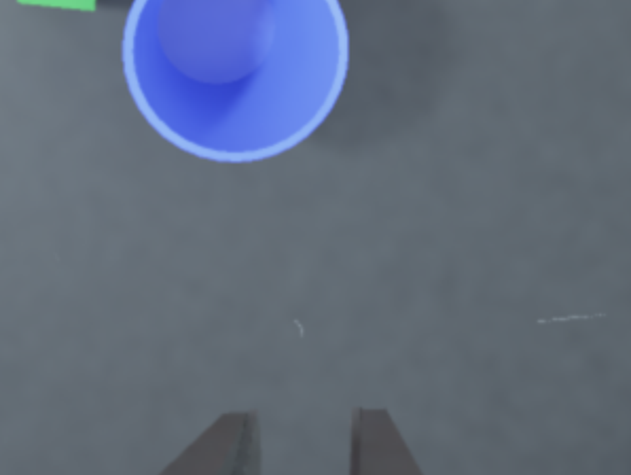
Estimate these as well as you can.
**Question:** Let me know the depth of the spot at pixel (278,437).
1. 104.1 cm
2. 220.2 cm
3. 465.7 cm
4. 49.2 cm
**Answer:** 4.

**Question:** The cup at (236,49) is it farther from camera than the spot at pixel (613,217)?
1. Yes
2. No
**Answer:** 2.

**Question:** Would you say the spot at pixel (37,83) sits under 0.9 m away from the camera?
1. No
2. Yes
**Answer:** 2.

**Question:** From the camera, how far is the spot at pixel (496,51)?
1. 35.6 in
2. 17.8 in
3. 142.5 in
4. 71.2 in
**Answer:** 2.

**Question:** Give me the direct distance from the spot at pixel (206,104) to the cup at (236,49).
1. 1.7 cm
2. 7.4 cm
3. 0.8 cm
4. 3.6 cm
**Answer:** 4.

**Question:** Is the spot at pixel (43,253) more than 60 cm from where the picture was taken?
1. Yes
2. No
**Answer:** 2.

